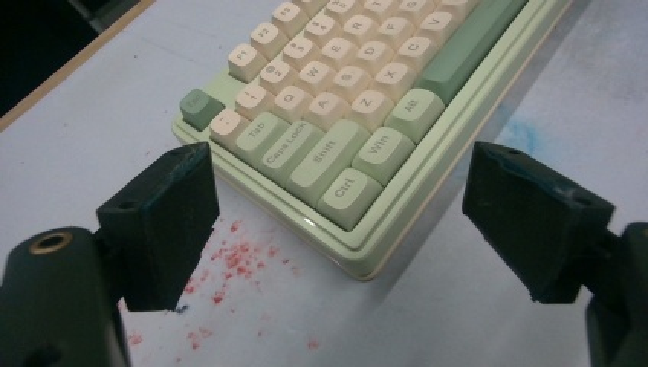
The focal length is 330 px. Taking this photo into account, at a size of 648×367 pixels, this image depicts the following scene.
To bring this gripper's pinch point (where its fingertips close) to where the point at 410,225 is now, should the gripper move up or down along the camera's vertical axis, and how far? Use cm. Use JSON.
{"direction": "down", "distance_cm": 2.2}

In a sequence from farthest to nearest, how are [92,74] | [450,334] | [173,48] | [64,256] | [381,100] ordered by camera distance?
[92,74] > [173,48] > [381,100] > [450,334] > [64,256]

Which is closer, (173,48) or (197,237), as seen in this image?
(197,237)

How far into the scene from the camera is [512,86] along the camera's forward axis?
163mm

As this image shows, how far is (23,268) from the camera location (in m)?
0.060

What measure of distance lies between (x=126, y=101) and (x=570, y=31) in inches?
12.37

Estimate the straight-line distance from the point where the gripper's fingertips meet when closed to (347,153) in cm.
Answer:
3.4

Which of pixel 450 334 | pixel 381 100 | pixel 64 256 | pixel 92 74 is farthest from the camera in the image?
pixel 92 74

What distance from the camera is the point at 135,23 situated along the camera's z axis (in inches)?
14.20

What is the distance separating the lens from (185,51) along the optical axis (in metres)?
0.291

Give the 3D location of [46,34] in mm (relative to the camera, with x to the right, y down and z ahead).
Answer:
(-1079, -582, 1280)

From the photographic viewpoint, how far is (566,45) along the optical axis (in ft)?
0.540

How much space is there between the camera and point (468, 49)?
148 millimetres

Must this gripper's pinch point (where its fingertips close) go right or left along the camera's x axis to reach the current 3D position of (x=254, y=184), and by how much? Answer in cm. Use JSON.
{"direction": "left", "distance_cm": 3.7}

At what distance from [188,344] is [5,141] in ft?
1.030

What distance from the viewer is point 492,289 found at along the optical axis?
121 mm

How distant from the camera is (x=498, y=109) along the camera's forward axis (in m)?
0.159

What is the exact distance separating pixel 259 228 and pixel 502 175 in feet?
0.385

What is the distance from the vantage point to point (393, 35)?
0.164m

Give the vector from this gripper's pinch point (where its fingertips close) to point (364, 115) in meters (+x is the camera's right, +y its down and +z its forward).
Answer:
(0.013, -0.025, 0.037)

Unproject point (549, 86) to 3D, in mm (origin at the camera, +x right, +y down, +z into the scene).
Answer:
(107, -46, 156)

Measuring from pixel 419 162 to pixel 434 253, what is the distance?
0.037 metres

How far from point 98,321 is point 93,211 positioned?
205 millimetres

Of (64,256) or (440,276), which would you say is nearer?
(64,256)

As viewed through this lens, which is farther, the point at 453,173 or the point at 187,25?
the point at 187,25

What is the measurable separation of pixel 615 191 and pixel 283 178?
5.11 inches

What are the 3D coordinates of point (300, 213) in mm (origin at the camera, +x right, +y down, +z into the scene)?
(-10, 12, 138)
